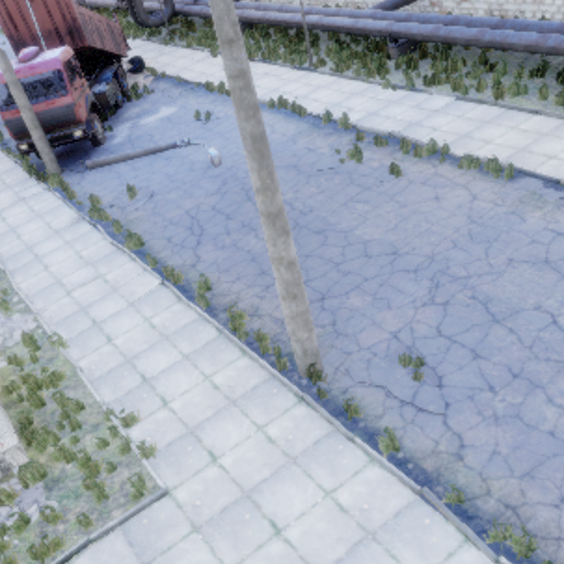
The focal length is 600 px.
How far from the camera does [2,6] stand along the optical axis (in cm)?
2448

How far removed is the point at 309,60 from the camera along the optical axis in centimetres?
2727

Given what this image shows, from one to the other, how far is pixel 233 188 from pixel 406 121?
607cm

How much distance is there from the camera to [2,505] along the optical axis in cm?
1030

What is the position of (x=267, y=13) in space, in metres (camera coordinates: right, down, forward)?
(-0.81, -12.93, 31.50)

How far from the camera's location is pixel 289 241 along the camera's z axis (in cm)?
1002

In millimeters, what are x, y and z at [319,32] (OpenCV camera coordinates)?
(1759, -12018, 31471)

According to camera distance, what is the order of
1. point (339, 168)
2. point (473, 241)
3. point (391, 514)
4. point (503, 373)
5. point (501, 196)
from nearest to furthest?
point (391, 514)
point (503, 373)
point (473, 241)
point (501, 196)
point (339, 168)

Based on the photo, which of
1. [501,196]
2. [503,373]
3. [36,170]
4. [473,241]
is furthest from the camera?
[36,170]

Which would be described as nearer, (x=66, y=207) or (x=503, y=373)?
(x=503, y=373)

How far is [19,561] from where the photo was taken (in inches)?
370

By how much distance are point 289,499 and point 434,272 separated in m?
6.49

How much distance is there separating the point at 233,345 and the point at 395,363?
11.8 ft

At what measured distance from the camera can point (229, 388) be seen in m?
11.9

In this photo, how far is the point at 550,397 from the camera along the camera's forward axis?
33.0 ft

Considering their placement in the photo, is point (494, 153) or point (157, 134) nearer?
point (494, 153)

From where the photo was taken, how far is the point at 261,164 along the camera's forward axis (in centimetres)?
919

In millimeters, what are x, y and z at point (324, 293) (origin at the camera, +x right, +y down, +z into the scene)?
(962, 333, 13815)

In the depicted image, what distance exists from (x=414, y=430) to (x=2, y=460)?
7.79 metres

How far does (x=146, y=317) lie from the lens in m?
14.6

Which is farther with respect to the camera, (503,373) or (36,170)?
(36,170)

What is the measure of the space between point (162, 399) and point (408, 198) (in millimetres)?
8654

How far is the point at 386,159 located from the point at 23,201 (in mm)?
13278
